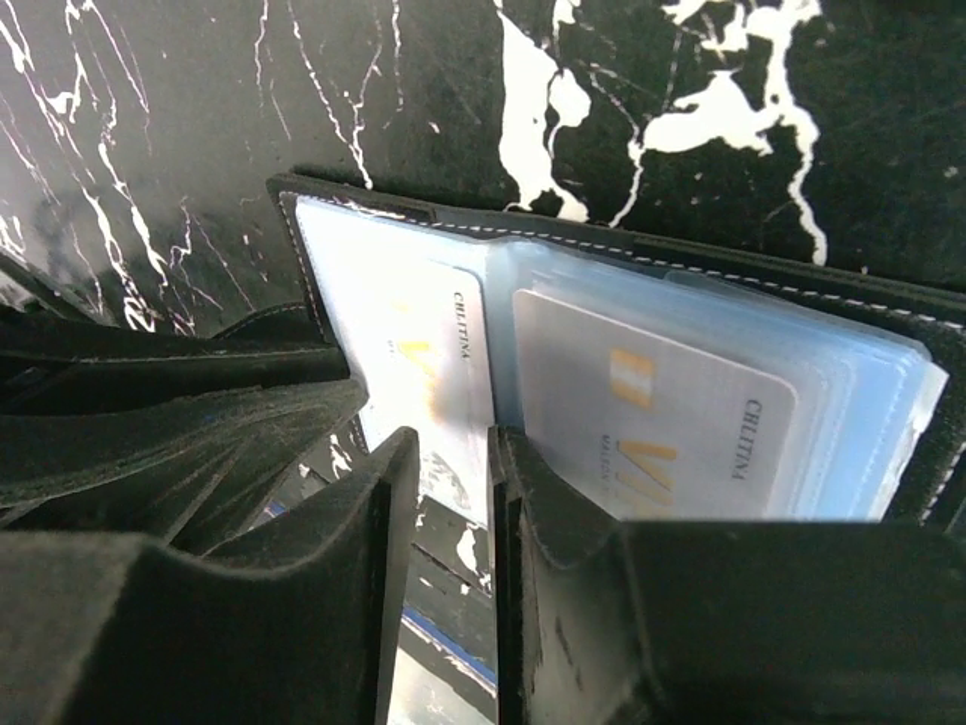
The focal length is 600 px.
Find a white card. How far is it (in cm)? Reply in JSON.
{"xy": [661, 429], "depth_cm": 11.0}
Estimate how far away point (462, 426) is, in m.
0.158
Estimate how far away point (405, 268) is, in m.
0.138
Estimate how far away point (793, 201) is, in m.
0.087
